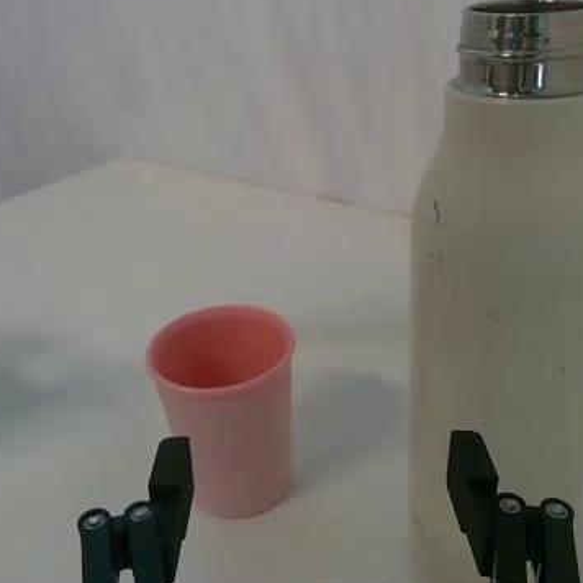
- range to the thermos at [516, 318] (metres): 0.198
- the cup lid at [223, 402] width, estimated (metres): 0.056
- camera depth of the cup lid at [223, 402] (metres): 0.265
